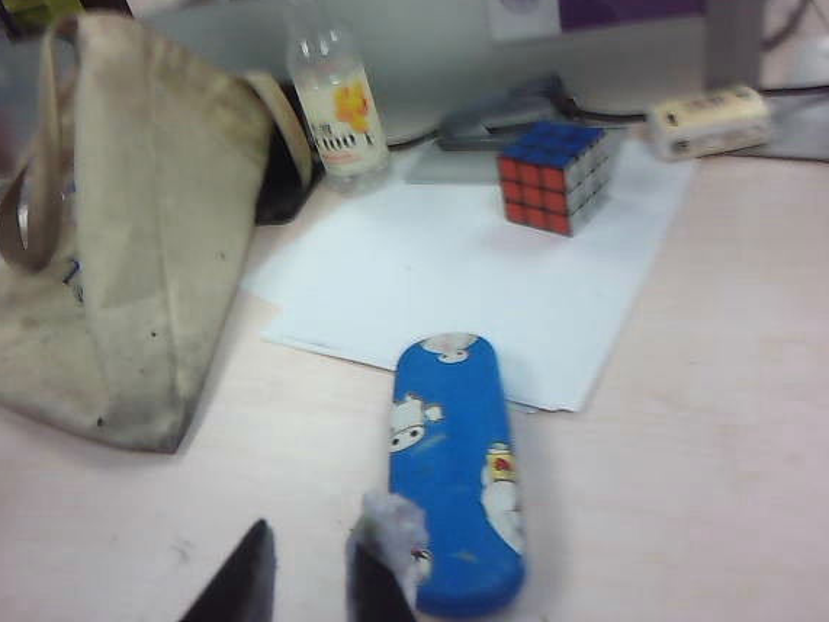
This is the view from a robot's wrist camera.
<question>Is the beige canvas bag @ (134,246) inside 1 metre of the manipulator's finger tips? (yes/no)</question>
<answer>Yes</answer>
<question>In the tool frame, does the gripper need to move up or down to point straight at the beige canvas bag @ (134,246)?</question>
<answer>Down</answer>
